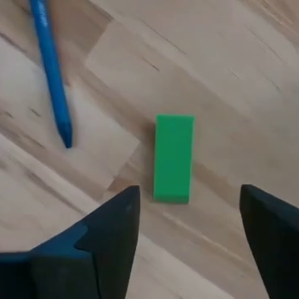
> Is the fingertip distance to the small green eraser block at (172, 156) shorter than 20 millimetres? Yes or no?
No
